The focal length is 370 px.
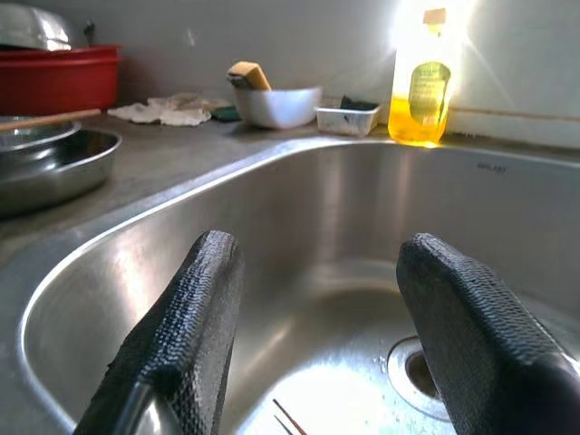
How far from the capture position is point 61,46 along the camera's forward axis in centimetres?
60.5

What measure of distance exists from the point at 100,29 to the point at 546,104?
832 millimetres

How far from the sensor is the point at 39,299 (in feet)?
0.603

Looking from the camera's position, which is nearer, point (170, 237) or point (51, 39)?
point (170, 237)

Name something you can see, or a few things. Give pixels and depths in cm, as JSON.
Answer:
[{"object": "chopsticks", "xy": [290, 418], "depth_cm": 33.9}]

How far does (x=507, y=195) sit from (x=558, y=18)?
0.189 metres

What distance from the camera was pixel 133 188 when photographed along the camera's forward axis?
1.032ft

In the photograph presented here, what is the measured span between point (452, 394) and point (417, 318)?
0.069 feet

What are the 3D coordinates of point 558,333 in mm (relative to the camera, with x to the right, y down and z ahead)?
(294, 131, 399)

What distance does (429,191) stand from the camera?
452 mm

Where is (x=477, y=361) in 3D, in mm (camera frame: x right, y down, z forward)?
(33, 26, 64)

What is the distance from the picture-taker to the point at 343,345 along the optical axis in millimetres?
416

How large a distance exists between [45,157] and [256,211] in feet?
0.609

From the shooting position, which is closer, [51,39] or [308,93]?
[308,93]

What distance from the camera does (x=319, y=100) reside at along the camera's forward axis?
1.651 ft

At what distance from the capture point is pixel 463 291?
7.0 centimetres

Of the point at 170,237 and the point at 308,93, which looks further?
the point at 308,93

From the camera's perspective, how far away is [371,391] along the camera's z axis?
367mm
